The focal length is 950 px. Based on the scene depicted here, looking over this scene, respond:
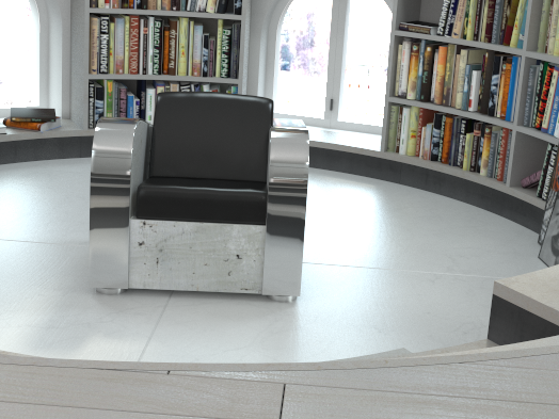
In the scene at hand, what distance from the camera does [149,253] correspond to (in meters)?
3.66

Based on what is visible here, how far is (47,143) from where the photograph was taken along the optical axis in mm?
5638

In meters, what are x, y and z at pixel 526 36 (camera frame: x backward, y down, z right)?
(-4.79, -0.89, 1.27)

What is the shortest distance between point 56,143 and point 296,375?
14.2 feet

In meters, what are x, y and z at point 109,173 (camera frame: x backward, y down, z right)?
(-3.57, -0.14, -0.64)

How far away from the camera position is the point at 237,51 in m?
5.80

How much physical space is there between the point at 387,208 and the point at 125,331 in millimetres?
2093

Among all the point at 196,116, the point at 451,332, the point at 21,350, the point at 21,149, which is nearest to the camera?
the point at 21,350

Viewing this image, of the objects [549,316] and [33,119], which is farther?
[33,119]

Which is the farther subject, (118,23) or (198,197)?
(118,23)

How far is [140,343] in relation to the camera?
130 inches

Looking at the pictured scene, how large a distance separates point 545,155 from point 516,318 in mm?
2717

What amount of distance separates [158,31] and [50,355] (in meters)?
2.98

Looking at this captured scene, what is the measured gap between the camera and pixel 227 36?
227 inches

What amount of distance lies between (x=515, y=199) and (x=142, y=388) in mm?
3762

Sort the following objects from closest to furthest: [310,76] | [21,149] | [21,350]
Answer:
[21,350]
[21,149]
[310,76]

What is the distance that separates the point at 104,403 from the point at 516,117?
3832mm

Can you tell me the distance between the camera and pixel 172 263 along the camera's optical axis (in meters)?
3.67

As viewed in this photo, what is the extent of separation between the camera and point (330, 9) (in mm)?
28790

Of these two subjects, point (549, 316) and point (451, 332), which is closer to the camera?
point (549, 316)

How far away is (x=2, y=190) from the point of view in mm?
5005

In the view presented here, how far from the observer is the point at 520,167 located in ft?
16.4

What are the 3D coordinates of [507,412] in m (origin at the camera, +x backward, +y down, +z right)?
(-1.52, 0.32, 0.36)
